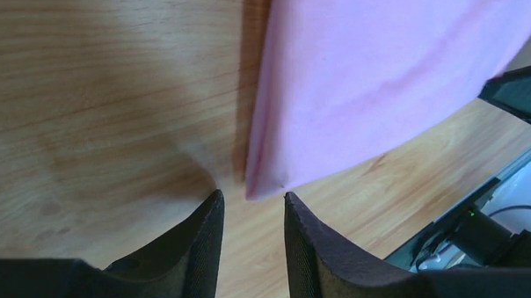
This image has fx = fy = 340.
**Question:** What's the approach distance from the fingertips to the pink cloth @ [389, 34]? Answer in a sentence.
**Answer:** The forward offset of the pink cloth @ [389, 34] from the gripper's fingertips along the gripper's axis is 2.2 in.

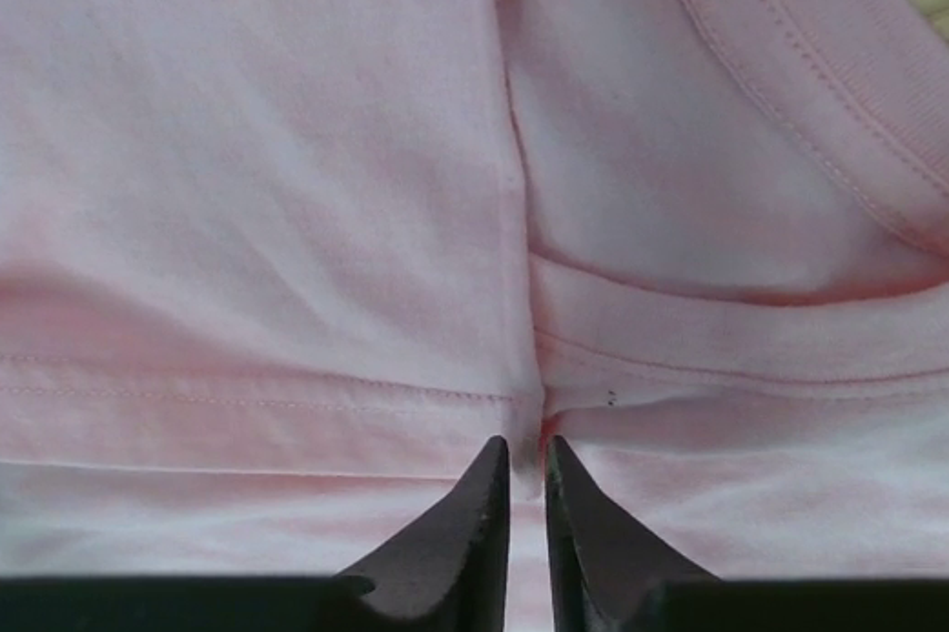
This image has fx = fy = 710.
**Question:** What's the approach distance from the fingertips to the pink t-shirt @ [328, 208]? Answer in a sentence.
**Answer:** The forward offset of the pink t-shirt @ [328, 208] from the gripper's fingertips along the gripper's axis is 0.9 in.

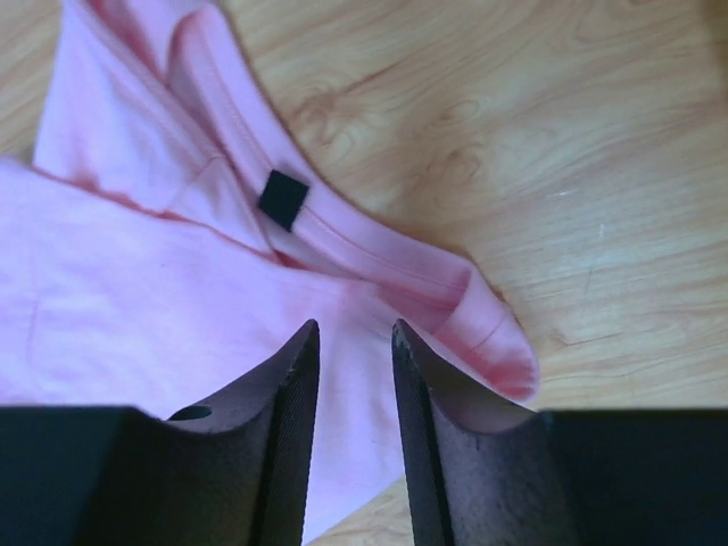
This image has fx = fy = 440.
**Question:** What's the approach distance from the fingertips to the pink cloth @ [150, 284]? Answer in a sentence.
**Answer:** The forward offset of the pink cloth @ [150, 284] from the gripper's fingertips along the gripper's axis is 1.6 in.

